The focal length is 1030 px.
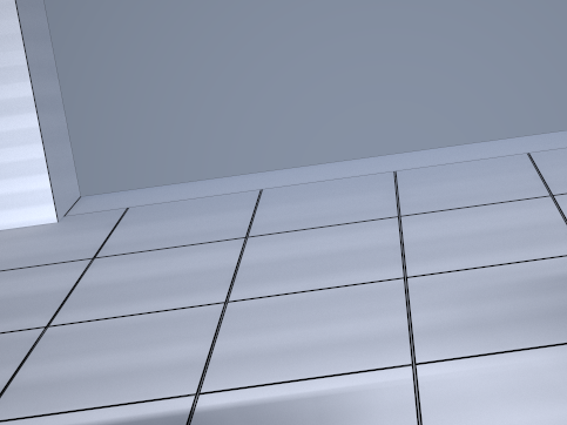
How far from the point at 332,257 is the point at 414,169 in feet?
3.21

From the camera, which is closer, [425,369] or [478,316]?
[425,369]

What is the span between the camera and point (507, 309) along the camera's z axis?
3.17 meters

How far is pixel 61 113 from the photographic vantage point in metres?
4.93

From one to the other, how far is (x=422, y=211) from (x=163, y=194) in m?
1.37

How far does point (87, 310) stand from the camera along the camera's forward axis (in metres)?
3.75

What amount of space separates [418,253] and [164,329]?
35.7 inches

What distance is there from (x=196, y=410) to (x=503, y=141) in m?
2.41

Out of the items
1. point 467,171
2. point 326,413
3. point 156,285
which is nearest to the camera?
point 326,413

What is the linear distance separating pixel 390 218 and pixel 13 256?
155 cm

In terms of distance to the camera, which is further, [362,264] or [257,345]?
[362,264]

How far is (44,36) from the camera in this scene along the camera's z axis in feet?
15.7

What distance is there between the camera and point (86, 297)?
3.86 meters

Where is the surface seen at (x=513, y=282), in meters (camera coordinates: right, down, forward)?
(0.74, 0.22, 3.34)

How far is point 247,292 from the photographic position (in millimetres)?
3645

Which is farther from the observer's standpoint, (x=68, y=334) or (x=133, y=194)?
(x=133, y=194)

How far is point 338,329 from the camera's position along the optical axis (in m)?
3.25

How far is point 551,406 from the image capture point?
2.63 meters

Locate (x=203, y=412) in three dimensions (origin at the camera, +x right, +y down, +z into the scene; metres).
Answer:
(-0.20, 0.52, 2.93)

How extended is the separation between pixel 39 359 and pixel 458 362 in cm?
133

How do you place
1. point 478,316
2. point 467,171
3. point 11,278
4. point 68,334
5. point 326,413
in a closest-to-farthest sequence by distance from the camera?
point 326,413
point 478,316
point 68,334
point 11,278
point 467,171

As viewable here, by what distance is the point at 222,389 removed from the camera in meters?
3.03

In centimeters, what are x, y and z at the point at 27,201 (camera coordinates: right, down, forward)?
(-112, -6, 475)
